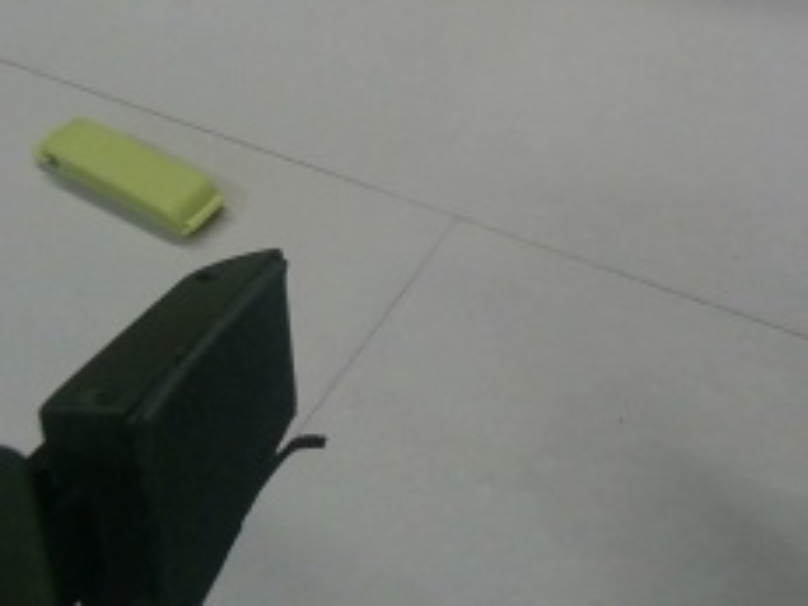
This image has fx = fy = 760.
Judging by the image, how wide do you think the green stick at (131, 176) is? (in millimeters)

17 mm

